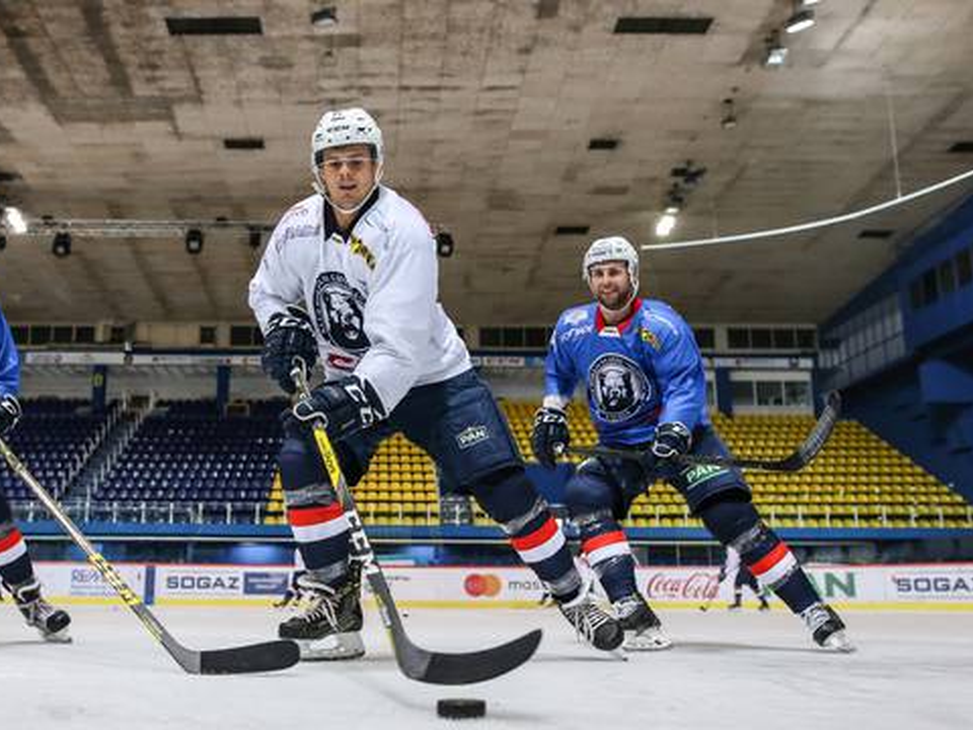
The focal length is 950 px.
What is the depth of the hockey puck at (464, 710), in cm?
198.8
